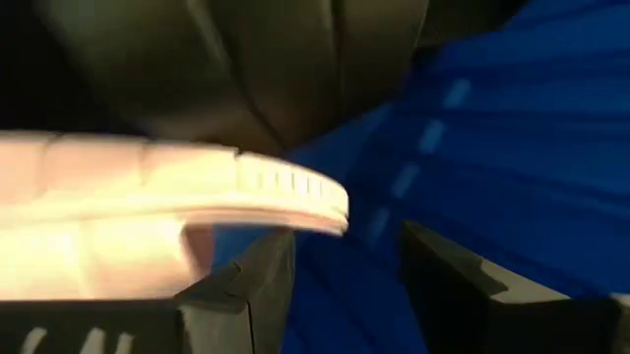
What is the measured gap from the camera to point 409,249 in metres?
0.09

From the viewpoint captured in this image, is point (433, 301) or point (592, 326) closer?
point (592, 326)

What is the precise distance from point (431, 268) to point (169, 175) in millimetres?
75

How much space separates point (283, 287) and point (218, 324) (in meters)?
0.04

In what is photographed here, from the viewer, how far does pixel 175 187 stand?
0.09 metres

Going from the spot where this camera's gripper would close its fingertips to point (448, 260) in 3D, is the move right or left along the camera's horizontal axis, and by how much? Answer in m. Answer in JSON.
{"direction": "right", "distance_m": 0.019}

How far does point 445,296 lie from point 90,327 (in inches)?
2.67

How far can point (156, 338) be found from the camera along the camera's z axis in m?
0.04

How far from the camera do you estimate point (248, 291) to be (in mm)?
61

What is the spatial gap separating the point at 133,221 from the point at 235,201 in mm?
29

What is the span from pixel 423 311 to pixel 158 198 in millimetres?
79

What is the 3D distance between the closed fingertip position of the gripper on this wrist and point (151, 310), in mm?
79

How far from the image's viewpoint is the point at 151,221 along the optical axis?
0.298 feet

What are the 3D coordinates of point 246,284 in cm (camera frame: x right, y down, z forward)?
(-1.4, 2.1, 6.3)

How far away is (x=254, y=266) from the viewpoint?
0.07 meters

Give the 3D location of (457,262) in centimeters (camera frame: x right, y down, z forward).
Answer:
(3.2, 1.9, 7.3)

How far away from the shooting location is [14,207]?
8.1 cm

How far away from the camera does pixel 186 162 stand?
0.297 ft

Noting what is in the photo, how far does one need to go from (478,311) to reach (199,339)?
52 millimetres

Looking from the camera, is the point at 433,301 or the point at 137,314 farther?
the point at 433,301

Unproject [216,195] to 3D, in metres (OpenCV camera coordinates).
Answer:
(-0.029, 0.005, 0.091)

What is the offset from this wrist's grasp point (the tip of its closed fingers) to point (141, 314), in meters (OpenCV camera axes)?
(-0.030, -0.003, -0.074)

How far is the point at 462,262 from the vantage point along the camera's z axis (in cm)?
7.3
